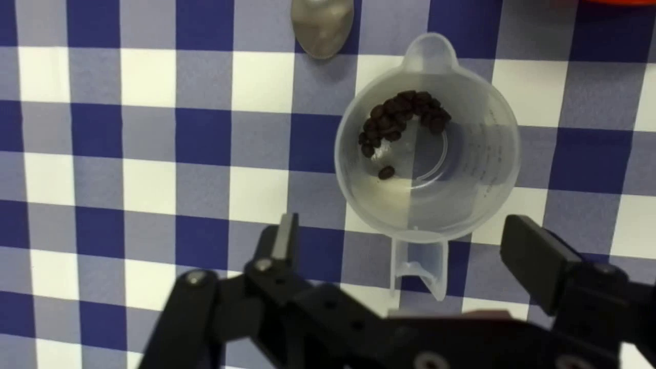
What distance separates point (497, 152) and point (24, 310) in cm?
40.6

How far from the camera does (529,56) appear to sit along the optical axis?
0.240 metres

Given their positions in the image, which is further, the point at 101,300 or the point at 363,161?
the point at 101,300

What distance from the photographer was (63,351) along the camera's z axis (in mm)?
334

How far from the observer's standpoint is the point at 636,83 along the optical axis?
0.233m

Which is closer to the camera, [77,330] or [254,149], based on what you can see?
[254,149]

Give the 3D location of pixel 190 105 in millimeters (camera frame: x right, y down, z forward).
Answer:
(-103, -59, 281)

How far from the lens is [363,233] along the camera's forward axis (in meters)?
0.276

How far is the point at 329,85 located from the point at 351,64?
0.021 m

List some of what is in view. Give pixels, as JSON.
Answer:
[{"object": "bowl", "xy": [622, 2]}, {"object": "clear jug", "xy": [425, 205]}]

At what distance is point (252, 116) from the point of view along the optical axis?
27.5 cm

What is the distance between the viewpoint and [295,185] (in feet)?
0.913

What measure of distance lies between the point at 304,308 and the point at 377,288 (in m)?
0.201

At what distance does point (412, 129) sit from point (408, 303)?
0.128 m

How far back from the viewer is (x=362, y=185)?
0.258 meters

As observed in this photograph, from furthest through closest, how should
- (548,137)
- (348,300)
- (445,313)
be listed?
(445,313)
(548,137)
(348,300)

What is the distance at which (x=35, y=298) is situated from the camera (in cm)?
33.0

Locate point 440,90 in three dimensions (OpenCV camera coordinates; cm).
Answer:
(7.1, -6.0, 23.8)
